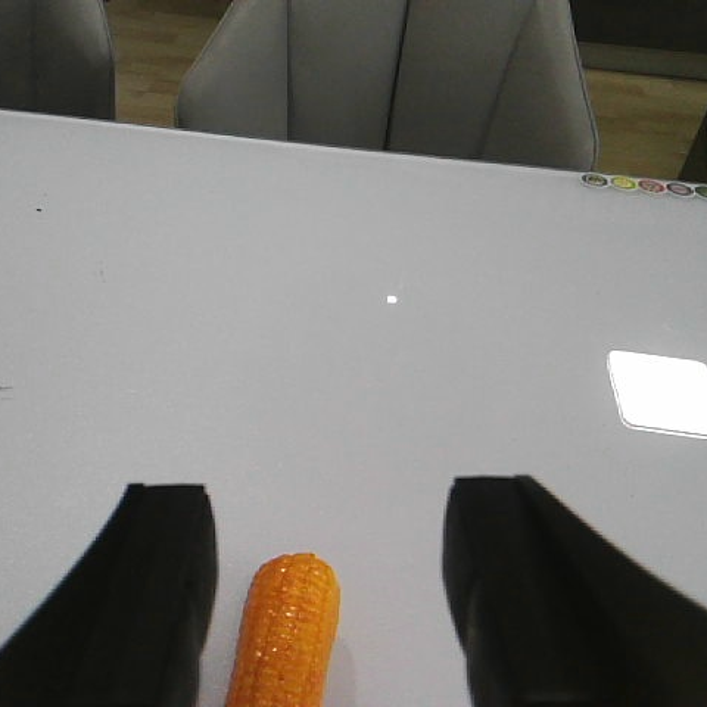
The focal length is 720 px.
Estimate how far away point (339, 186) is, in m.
0.71
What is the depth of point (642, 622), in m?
0.07
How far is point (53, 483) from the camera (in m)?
0.42
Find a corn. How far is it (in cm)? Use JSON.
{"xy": [286, 626], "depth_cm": 31.6}
